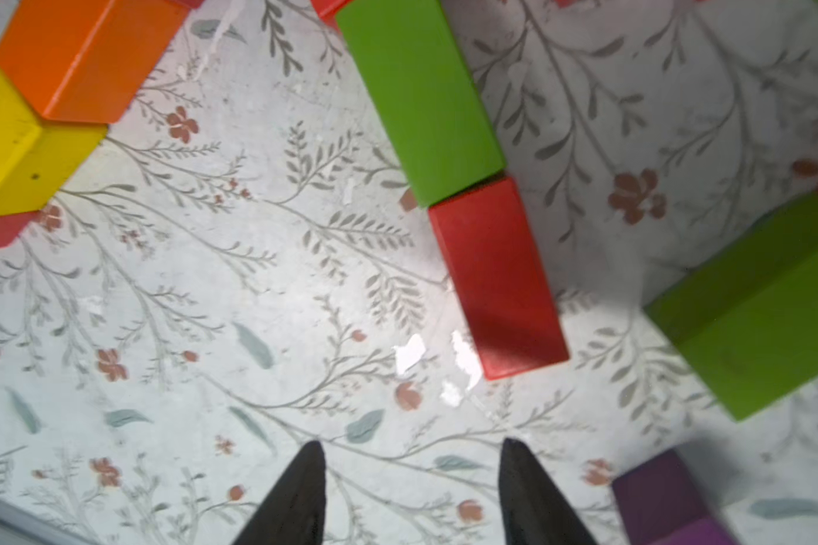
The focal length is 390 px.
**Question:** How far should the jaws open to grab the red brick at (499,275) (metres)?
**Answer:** Roughly 0.028 metres.

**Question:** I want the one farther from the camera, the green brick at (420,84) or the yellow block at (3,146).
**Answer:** The yellow block is further away.

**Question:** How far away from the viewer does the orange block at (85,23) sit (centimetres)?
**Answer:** 13.2 centimetres or so.

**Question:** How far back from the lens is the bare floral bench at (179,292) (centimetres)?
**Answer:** It's about 18.2 centimetres away.

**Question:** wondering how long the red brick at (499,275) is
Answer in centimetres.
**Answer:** Looks like 5.8 centimetres.

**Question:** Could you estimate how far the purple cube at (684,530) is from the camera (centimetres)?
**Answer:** I'd estimate 12.7 centimetres.

